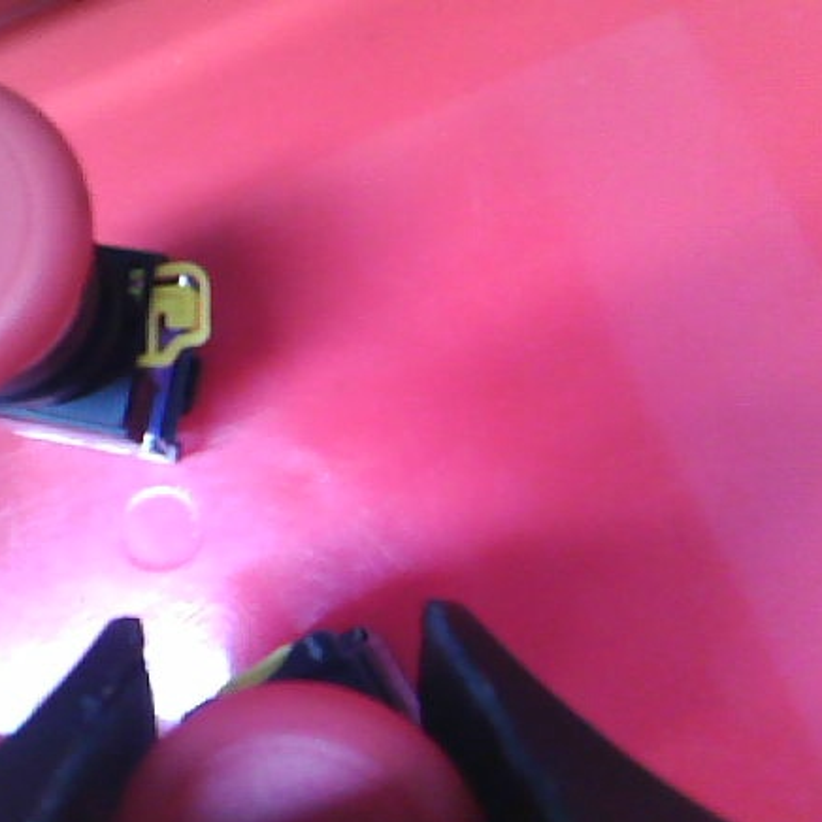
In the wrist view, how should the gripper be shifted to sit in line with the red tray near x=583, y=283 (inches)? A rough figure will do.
right 2 and up 1

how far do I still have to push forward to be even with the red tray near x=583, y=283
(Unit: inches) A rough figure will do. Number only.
3

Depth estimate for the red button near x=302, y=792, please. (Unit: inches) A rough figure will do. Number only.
3

